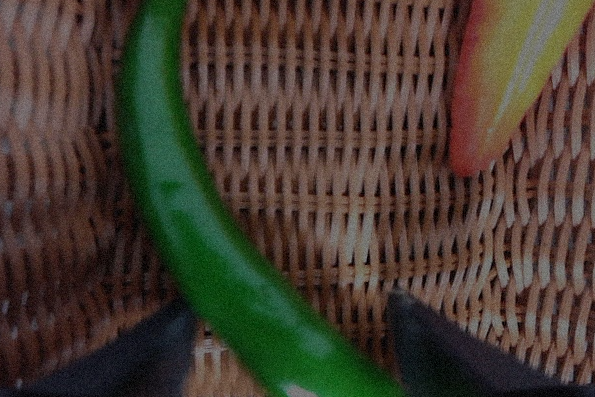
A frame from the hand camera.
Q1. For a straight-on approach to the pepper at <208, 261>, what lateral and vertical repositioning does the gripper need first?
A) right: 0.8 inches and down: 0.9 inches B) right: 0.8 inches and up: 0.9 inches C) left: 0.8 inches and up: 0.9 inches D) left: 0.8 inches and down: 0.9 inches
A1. C

